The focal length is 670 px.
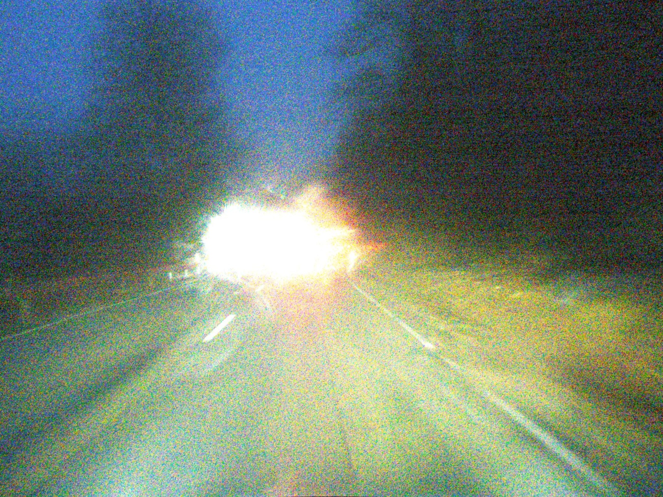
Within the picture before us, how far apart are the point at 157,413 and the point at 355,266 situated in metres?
33.5

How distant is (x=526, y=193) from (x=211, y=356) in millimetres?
14147

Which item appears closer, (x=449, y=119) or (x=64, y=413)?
(x=64, y=413)

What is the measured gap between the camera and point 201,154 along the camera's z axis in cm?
6056

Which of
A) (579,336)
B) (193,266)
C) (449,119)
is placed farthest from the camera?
(193,266)

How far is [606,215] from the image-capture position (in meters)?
16.6

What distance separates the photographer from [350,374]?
26.5 ft

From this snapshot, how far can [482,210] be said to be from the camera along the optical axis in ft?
86.2

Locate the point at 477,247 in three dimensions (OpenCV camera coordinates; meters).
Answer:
(5.95, -0.02, 27.40)

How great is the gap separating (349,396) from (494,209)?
59.8 ft

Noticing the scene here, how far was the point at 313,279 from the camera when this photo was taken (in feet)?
114

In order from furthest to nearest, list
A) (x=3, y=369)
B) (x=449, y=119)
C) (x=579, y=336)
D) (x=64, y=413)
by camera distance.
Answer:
(x=449, y=119)
(x=579, y=336)
(x=3, y=369)
(x=64, y=413)

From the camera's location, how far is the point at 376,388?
737 cm

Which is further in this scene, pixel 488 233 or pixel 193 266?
pixel 193 266

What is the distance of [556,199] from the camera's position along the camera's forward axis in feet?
60.0

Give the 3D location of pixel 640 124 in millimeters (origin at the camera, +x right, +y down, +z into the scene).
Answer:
(6578, -2508, 14288)

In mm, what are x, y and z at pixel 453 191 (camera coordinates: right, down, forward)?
(6138, -2752, 33769)

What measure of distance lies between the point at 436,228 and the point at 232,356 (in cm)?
2654

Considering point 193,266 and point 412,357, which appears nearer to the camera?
point 412,357

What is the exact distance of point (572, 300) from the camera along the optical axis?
10689mm

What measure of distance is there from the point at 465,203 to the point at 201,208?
3498 centimetres

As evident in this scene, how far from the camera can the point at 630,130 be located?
14394 mm

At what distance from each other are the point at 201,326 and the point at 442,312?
5.40 meters
